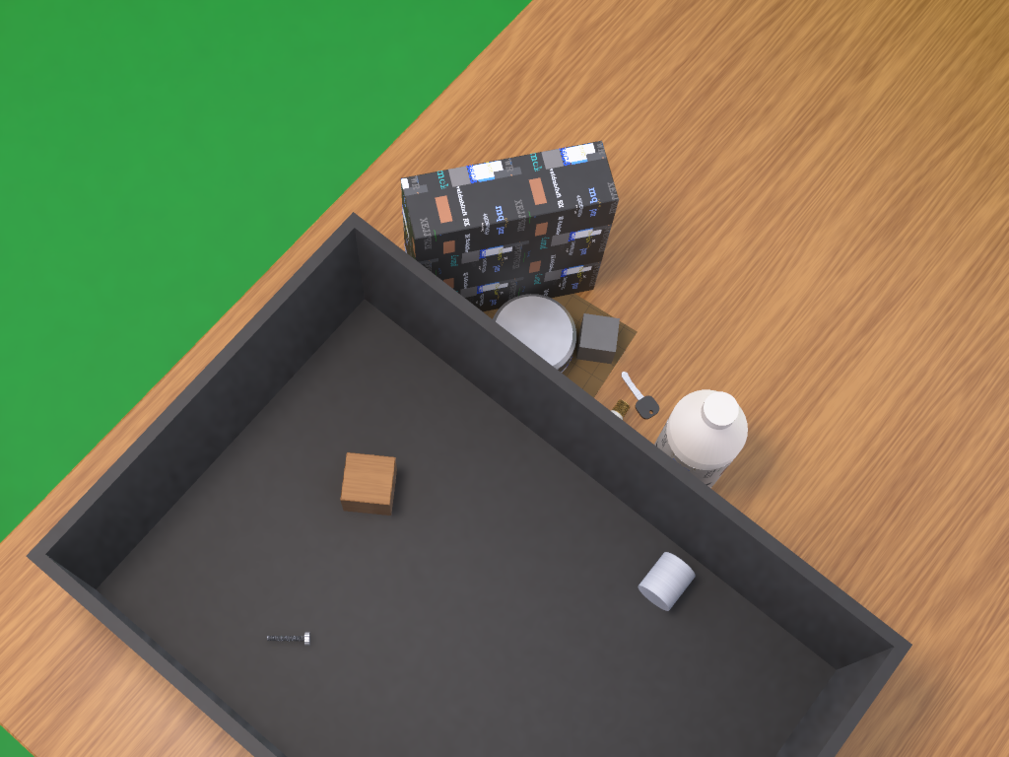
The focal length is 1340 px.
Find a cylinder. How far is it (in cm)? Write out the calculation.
Position in the image: (666, 581)
Edges: (651, 600), (682, 561)
Size in the image = sqrt((682 - 651)^2 + (600 - 561)^2) = 50 px
True size: about 4.6 cm
Depth = focal length * true size / size in the image = 1340 * 4.6 / 50 = 123.3 cm
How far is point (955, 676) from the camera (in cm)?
124.9
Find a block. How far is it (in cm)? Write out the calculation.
Position in the image: (369, 484)
Edges: (365, 513), (371, 455)
Size in the image = sqrt((371 - 365)^2 + (513 - 455)^2) = 58 px
True size: about 5.5 cm
Depth = focal length * true size / size in the image = 1340 * 5.5 / 58 = 127.1 cm
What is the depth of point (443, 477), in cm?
128.5
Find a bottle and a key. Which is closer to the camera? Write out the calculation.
Bottle: at (705, 434), depth: about 115.3 cm
Key: at (642, 400), depth: about 131.9 cm
Compare the depths: 115.3 < 131.9
Answer: bottle
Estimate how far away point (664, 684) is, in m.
1.23
